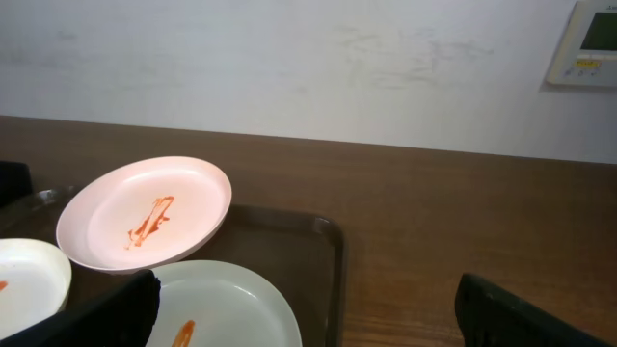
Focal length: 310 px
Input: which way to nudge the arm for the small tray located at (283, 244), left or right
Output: Left
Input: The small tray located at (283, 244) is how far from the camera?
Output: 36.0 cm
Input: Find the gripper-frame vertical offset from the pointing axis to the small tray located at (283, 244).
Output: 15.3 cm down
